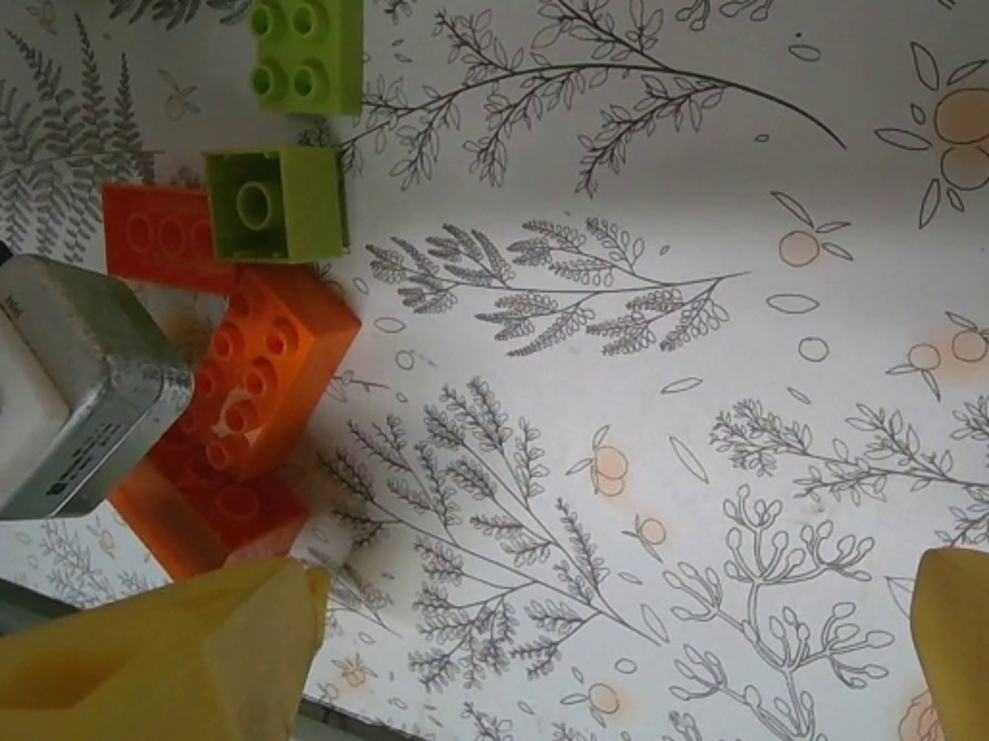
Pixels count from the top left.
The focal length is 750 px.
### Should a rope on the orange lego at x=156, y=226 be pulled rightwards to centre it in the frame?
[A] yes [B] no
[A] yes

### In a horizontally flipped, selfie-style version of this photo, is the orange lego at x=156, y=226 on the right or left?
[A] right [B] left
[A] right

